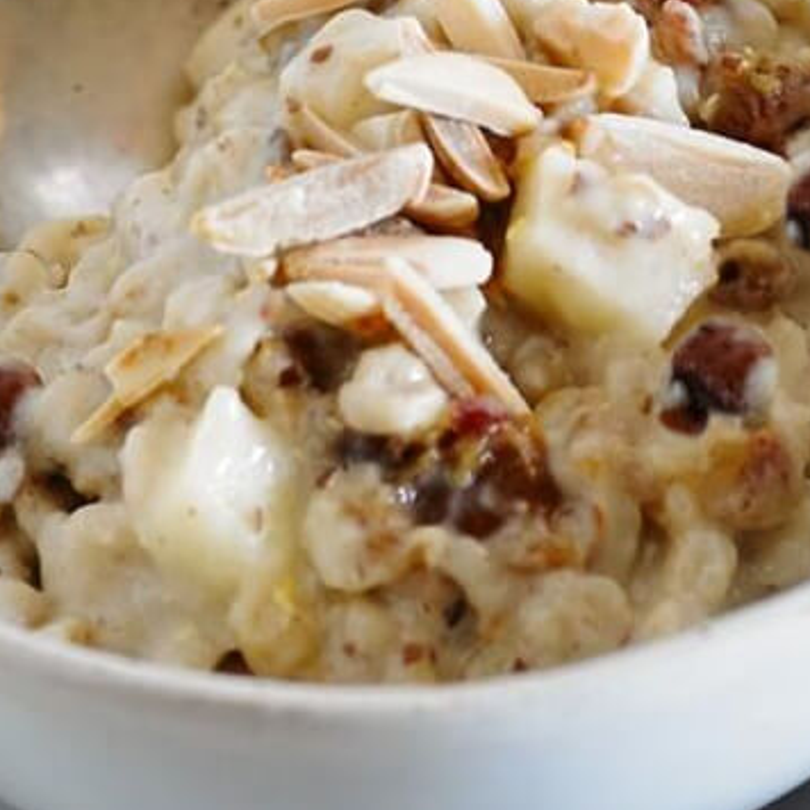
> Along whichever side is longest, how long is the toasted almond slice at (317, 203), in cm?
2.1 cm
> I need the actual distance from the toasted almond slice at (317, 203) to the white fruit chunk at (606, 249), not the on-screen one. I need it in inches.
1.0 in
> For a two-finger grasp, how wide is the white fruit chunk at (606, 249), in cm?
1.4 cm
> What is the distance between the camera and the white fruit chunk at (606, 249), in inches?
12.3 in
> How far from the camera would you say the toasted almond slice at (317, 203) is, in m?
0.314 m
